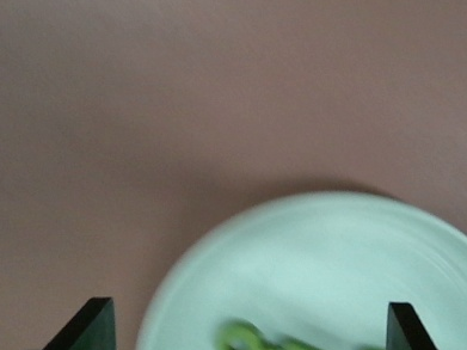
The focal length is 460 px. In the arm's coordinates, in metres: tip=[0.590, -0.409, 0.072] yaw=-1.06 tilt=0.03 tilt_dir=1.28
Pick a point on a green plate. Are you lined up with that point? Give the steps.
Green plate: pixel (307, 269)
Spot straight below the gripper: (263, 263)
Error right in the picture ≈ 0.021 m
Error up in the picture ≈ -0.003 m
Picture right, in the arm's axes = (cos(yaw), sin(yaw)) = (cos(-1.06), sin(-1.06)) = (0.489, -0.872)
Picture up, in the arm's axes = (-sin(yaw), cos(yaw)) = (0.872, 0.489)
Move = error right * picture right + error up * picture up = 0.021 * (0.489, -0.872) + (-0.003) * (0.872, 0.489) = (0.008, -0.020) m
Target = tip + move = (0.590, -0.409) + (0.008, -0.020) = (0.598, -0.429) m
Length of the move = sqrt(0.008^2 + (-0.020)^2) = 0.022 m
Lined up (within 0.02 m)? 0.022 >= 0.02, so no
